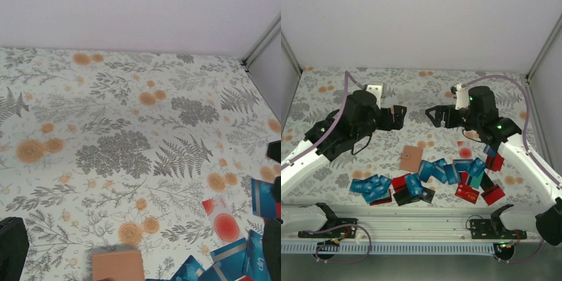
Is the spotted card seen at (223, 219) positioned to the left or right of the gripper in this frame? Right.
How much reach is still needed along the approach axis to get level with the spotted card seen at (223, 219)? 301 millimeters.
